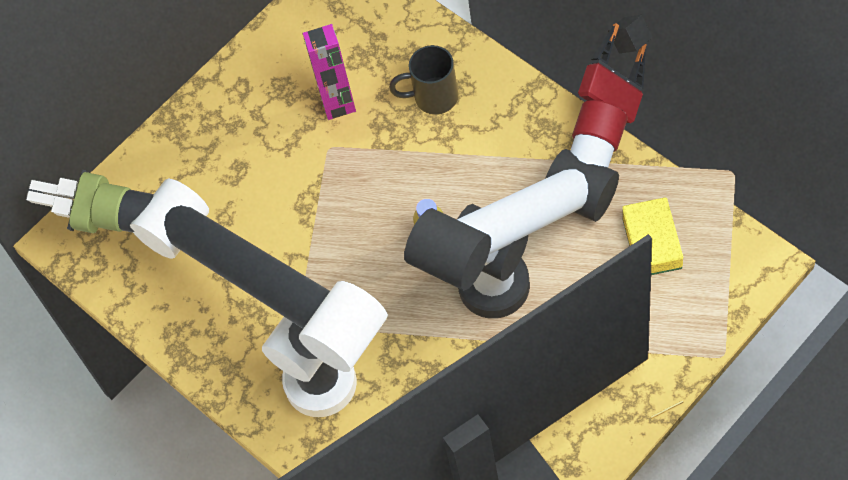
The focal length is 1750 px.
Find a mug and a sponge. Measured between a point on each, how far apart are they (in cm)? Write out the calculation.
Mug: pixel (430, 80), depth ≈ 282.2 cm
Sponge: pixel (659, 228), depth ≈ 262.1 cm
Difference in the image plane ≈ 41.8 cm
Depth difference = 282.2 − 262.1 = 20.1 cm
Distance = √(difference in the image plane² + depth difference²) = √(41.8² + 20.1²) = 46.4 cm
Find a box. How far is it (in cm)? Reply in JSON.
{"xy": [329, 71], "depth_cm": 269.5}
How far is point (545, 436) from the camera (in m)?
2.529
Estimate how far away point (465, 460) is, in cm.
228.2
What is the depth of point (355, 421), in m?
2.570
